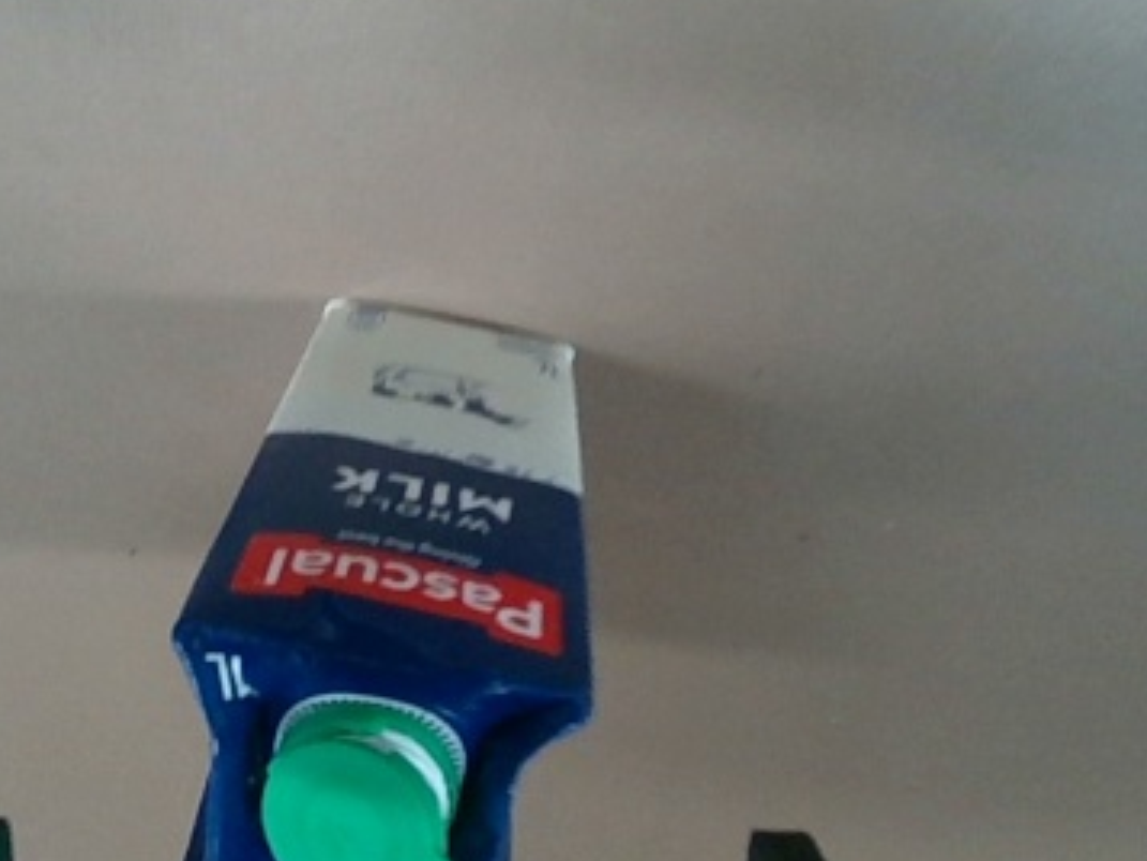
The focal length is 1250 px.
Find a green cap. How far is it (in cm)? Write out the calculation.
Location: (367, 769)
Endpoints: (261, 817), (447, 822)
Apparent size = sqrt((447 - 261)^2 + (822 - 817)^2) = 186 px
Real size: about 2.9 cm
Distance from the camera = focal length * real size / apparent size = 1250 * 2.9 / 186 = 19.5 cm
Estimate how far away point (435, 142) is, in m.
0.36
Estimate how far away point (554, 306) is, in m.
0.37
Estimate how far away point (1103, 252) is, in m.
0.36
